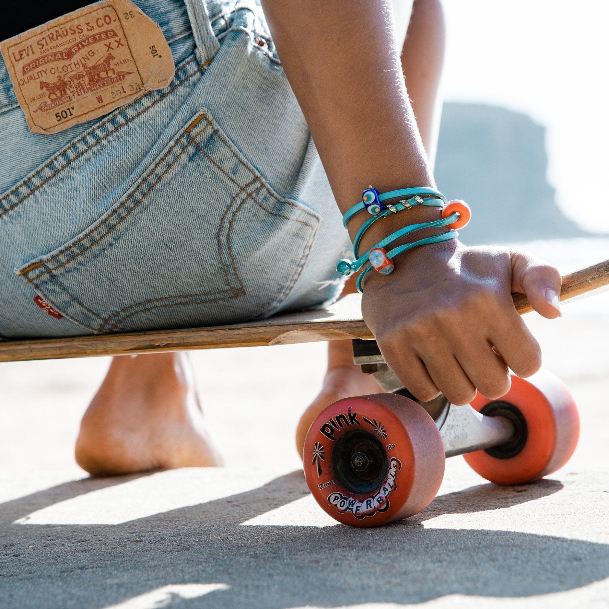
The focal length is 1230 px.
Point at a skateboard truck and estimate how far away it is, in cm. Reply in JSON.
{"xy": [449, 415], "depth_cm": 66.8}
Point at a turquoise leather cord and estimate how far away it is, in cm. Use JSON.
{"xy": [392, 239], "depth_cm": 56.7}
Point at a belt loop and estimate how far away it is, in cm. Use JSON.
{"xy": [196, 16], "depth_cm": 63.2}
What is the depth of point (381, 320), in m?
0.56
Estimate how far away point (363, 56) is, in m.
0.59
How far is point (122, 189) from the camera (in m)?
0.62
